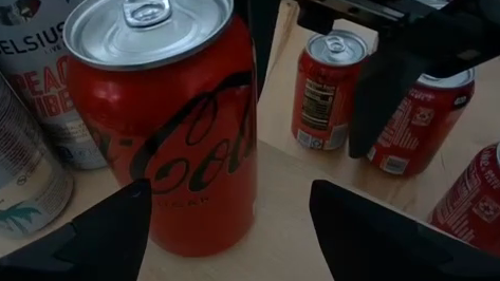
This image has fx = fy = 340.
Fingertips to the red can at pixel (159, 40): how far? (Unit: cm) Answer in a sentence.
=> The Euclidean distance from the gripper fingertips to the red can at pixel (159, 40) is 5.3 cm.
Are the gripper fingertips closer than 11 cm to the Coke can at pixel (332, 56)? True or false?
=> false
